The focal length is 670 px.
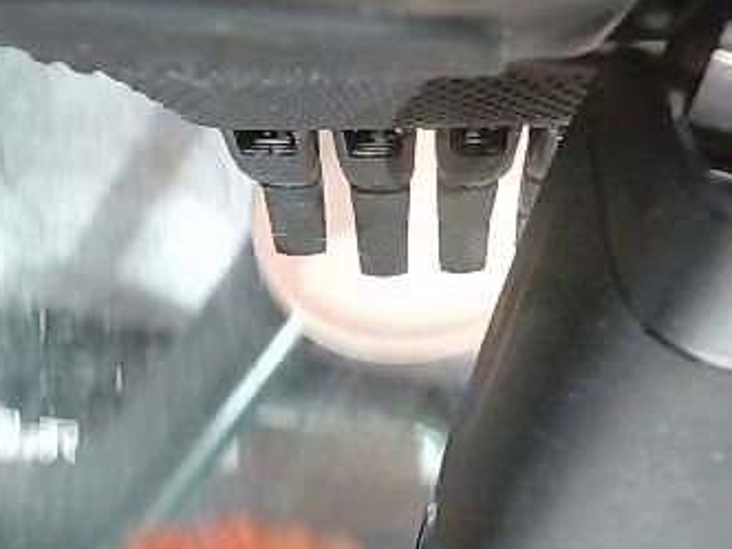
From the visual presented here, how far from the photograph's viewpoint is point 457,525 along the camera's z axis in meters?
0.080

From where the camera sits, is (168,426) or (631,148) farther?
(168,426)

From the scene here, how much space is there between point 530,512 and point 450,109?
2.24 inches

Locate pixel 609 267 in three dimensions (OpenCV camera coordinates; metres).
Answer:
(0.021, 0.000, 0.056)

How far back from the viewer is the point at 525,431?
2.60 inches

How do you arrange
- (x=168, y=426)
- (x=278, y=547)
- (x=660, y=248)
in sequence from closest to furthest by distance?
(x=660, y=248), (x=278, y=547), (x=168, y=426)

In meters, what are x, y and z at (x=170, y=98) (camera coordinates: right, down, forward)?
(-0.027, -0.024, 0.097)

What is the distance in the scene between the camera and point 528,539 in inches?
2.72

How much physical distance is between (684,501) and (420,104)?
6.2 centimetres

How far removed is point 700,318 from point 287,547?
170 mm

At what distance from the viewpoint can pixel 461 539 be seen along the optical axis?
3.10 inches

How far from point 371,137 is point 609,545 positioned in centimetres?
9.0

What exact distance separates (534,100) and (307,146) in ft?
0.191

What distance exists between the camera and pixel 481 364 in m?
0.080

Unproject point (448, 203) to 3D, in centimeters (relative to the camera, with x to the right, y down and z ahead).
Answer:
(1.9, -1.6, 15.2)

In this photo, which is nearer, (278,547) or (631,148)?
(631,148)

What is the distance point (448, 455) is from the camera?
0.086 metres

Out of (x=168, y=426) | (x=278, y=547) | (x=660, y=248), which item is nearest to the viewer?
(x=660, y=248)

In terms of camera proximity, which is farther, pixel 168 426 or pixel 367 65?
pixel 168 426

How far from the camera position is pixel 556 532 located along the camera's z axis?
66mm

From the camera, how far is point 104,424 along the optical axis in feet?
1.263

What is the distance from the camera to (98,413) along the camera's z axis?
37.9cm
